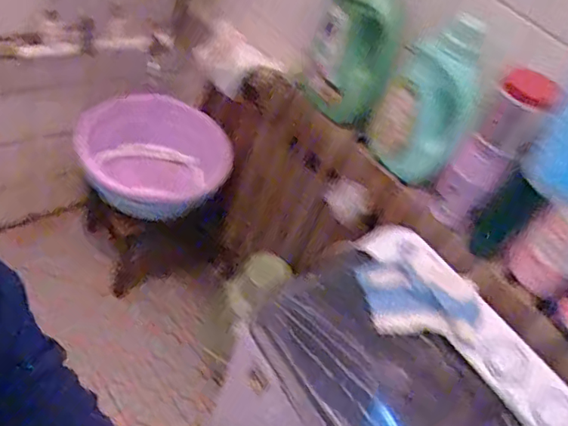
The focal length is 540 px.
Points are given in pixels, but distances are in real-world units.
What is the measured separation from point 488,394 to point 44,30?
109.1 centimetres

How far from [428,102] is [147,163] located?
830mm

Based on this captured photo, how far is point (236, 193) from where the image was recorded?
1.323m

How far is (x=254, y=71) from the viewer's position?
117.7cm

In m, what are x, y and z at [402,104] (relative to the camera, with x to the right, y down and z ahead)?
(0.206, -0.188, 0.940)

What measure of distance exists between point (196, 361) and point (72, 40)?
0.836 metres

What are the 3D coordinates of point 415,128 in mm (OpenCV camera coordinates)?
(228, -148, 943)

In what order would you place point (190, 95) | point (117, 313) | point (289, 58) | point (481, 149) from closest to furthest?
point (481, 149) < point (289, 58) < point (190, 95) < point (117, 313)

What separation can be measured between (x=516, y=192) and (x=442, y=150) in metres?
0.144

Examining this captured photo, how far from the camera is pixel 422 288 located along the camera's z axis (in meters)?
0.839

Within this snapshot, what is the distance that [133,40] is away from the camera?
117.2cm

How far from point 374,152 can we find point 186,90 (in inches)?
20.43

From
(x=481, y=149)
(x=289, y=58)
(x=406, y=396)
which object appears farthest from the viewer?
(x=289, y=58)

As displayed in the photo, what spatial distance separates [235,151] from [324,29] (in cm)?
40.5

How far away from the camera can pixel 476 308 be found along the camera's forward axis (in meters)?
0.838

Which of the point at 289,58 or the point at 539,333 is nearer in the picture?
the point at 539,333

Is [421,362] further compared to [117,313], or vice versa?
[117,313]

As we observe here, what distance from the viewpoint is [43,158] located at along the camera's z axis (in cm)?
145.4

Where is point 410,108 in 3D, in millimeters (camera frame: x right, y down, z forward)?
(217, -180, 931)

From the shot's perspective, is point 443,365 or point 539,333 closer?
point 443,365

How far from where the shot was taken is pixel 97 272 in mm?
1473

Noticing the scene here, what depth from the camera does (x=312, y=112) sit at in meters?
1.082

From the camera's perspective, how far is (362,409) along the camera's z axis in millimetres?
723
